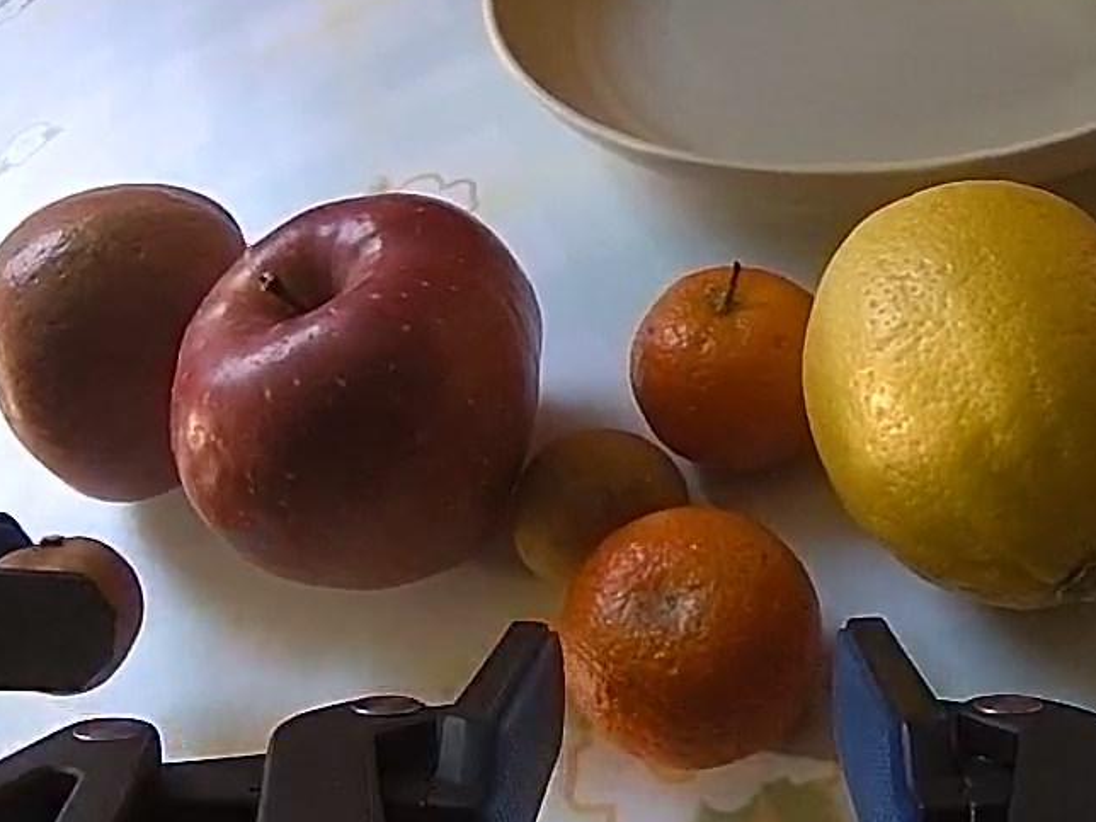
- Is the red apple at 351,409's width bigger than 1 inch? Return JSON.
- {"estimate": true}
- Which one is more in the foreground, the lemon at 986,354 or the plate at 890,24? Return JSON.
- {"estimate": "lemon"}
